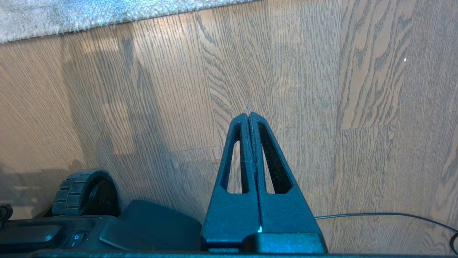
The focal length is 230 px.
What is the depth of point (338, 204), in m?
0.567
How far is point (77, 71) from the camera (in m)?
0.443
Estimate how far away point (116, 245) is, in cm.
33.8
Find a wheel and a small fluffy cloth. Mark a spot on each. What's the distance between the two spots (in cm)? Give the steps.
Wheel: pixel (86, 194), depth ~ 44.9 cm
Small fluffy cloth: pixel (32, 18), depth ~ 38.7 cm
Offset across the image ~ 31.9 cm
Depth offset = 44.9 - 38.7 = 6.2 cm
Distance = sqrt(offset across the image**2 + depth offset**2) = sqrt(31.9**2 + 6.2**2) = 32.5 cm
